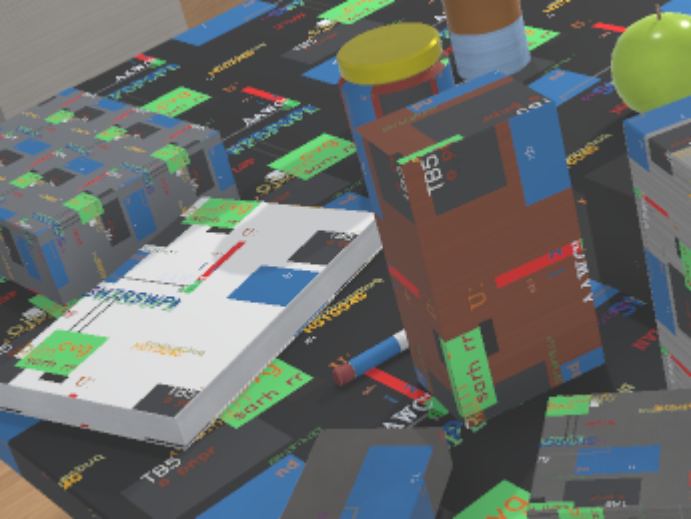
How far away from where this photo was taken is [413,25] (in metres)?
1.066

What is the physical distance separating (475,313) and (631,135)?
0.721 ft

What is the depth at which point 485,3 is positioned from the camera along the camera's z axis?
3.859 feet

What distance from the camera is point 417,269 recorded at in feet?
2.567

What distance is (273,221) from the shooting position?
1.035 meters

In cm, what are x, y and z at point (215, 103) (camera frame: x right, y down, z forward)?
(-11.2, -13.5, 130.7)

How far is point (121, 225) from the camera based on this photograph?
1.064 metres

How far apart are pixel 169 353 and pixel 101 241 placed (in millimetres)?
168

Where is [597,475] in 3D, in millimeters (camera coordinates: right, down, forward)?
(83, 71, 498)

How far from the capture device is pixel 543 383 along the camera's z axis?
82.7 cm

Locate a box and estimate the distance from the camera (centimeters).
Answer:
(363, 503), 74.1 centimeters

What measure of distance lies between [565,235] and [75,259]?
0.394 m

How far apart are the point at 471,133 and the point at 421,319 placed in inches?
4.53

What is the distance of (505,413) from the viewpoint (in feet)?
2.696

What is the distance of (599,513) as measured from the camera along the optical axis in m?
0.485
